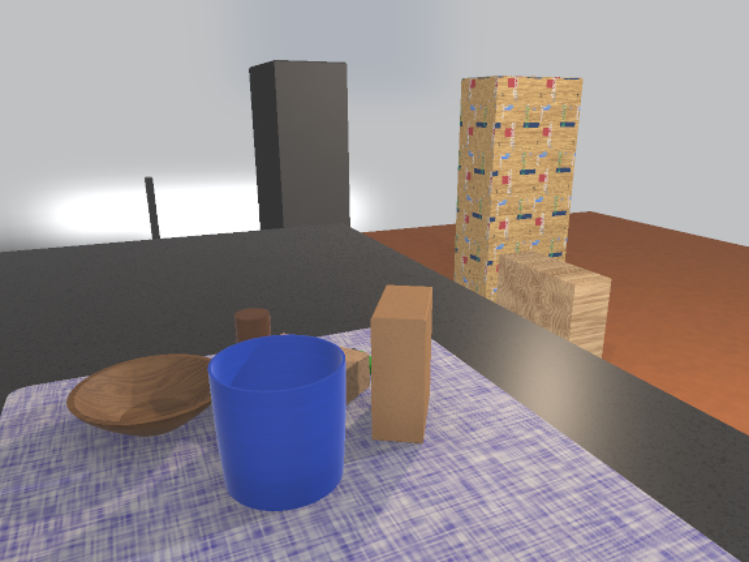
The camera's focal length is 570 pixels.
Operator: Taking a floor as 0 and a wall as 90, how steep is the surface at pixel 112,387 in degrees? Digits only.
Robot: 43
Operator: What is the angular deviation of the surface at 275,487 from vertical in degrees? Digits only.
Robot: 4
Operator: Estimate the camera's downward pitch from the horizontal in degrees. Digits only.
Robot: 17
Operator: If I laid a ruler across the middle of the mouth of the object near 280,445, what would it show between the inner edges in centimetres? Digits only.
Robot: 8
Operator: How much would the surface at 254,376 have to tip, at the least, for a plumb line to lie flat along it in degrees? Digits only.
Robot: 2
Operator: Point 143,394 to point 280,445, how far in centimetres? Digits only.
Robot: 19
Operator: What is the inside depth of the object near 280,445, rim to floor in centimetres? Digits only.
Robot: 8
